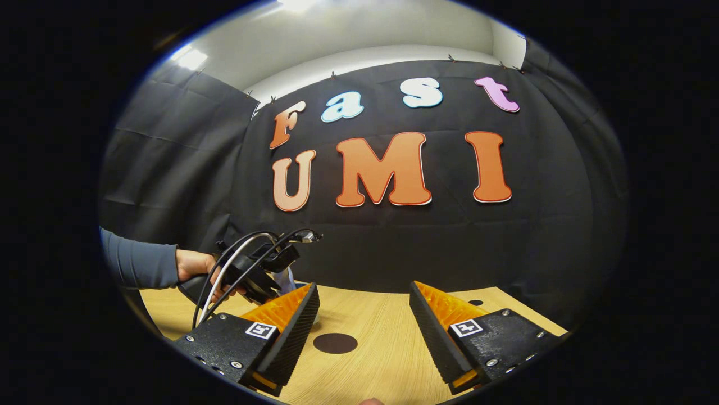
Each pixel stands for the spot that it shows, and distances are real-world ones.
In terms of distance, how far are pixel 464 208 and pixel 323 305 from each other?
56.4 centimetres

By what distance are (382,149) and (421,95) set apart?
33.8 centimetres

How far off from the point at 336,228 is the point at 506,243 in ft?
2.069

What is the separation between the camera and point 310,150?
0.763 meters

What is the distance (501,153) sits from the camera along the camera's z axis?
1.469 ft

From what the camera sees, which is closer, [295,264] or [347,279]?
[347,279]

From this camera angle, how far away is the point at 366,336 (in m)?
0.307

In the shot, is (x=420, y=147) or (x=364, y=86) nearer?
(x=420, y=147)

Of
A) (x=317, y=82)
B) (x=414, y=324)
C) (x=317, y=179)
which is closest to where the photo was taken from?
(x=414, y=324)

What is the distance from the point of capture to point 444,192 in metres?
0.532

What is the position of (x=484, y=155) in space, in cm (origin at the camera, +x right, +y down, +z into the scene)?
(40.8, -19.7, 47.5)

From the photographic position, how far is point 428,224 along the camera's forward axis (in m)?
0.553

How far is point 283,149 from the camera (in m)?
0.845

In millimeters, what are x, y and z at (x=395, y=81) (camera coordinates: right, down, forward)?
(155, -665, 635)

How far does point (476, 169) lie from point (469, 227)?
21.4 cm

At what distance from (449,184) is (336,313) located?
1.837ft

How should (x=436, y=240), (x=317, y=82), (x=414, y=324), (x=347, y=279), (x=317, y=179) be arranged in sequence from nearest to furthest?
(x=414, y=324) < (x=436, y=240) < (x=347, y=279) < (x=317, y=179) < (x=317, y=82)

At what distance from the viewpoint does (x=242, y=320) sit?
0.063 meters

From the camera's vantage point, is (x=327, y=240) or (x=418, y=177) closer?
(x=418, y=177)

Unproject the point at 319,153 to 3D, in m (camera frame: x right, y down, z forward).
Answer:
(-0.186, -0.268, 0.738)

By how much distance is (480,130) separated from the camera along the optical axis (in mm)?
480

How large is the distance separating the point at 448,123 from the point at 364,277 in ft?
2.362

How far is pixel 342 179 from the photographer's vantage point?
0.678 meters
